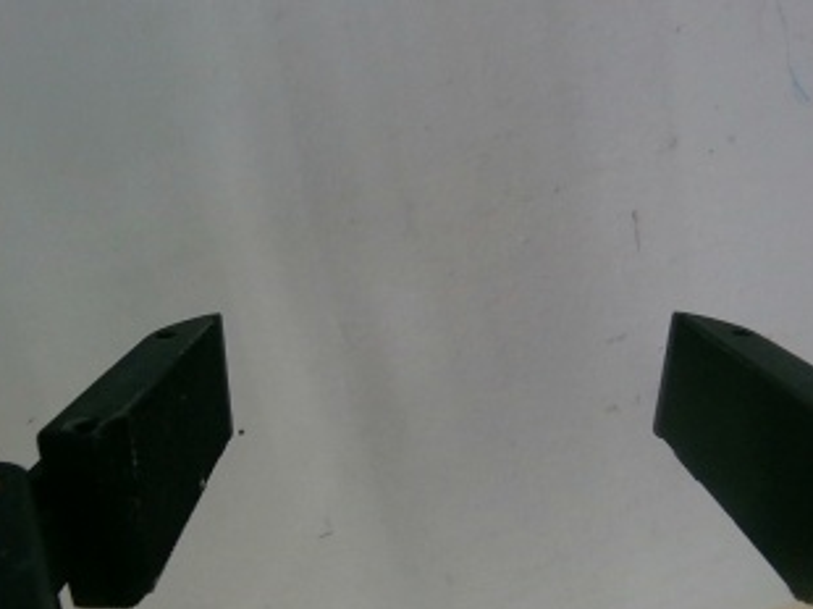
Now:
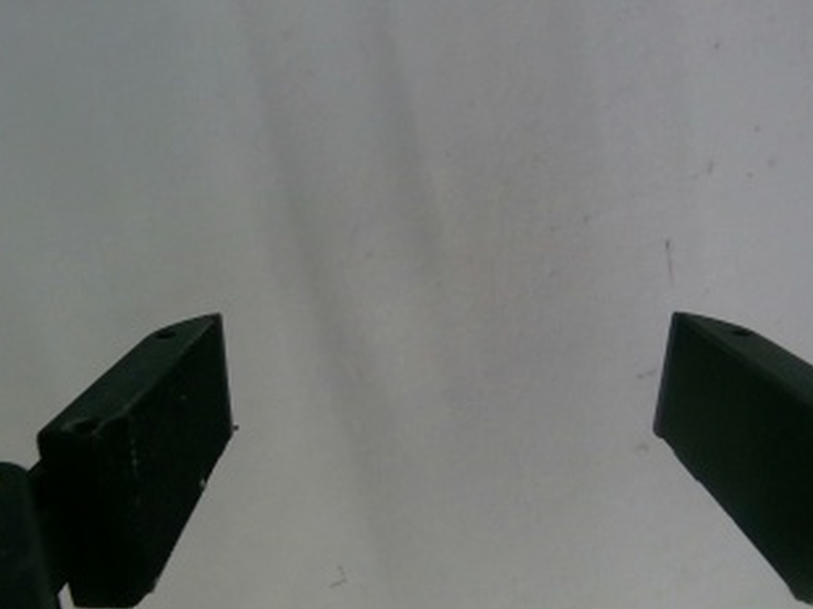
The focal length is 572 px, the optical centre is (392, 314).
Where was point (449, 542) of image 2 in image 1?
[431, 498]
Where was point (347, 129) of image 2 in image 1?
[334, 105]
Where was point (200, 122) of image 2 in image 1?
[198, 97]
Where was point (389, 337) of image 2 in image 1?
[373, 300]
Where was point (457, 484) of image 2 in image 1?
[438, 442]
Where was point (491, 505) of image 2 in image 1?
[471, 463]
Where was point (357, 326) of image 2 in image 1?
[344, 289]
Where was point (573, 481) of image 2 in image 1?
[548, 441]
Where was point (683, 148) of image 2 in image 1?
[647, 124]
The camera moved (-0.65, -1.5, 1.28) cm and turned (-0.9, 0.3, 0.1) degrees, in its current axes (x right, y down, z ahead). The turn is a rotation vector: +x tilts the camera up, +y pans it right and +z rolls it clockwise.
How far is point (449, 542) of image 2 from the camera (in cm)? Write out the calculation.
In image 1: (431, 498)
Lens distortion: small
With the camera's turn undone = (431, 498) rotated by (0.9, -0.3, -0.1) degrees = (428, 488)
Disparity in y = 488 - 542 = -54 px
Pixels from centre = 488 - 314 = 174 px
Depth = (focal length · move down - pixels from centre · move ahead) / disparity = (572 · (-1.5) - 174 · 1.28) / (-54) = (-858 - 222.72) / (-54) = -1080.72 / (-54) = 20.0 cm
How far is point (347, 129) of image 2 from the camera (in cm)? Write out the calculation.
In image 1: (334, 105)
Lens distortion: small
With the camera's turn undone = (334, 105) rotated by (0.9, -0.3, -0.1) degrees = (330, 95)
Disparity in y = 95 - 129 = -34 px
Pixels from centre = 95 - 314 = -219 px
Depth = (focal length · move down - pixels from centre · move ahead) / disparity = (572 · (-1.5) - (-219) · 1.28) / (-34) = (-858 - (-280.32)) / (-34) = -577.68 / (-34) = 17.0 cm
